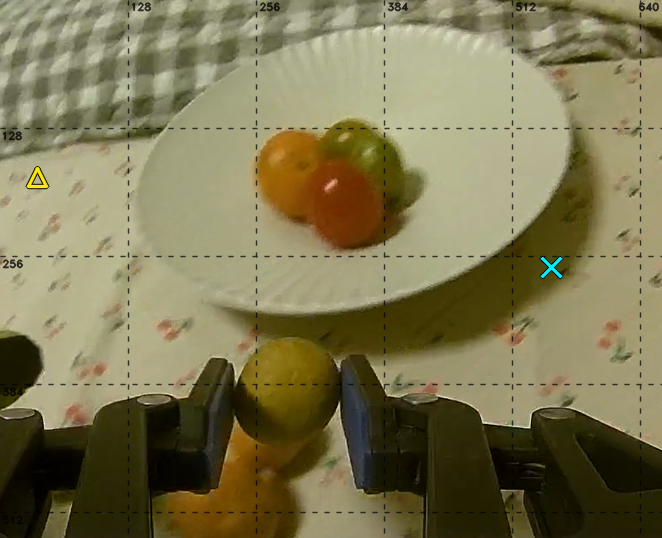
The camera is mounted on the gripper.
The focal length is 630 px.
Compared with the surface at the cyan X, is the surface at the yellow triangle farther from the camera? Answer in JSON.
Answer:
{"value": true}
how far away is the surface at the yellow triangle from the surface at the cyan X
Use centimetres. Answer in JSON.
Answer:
{"value_cm": 35.2}
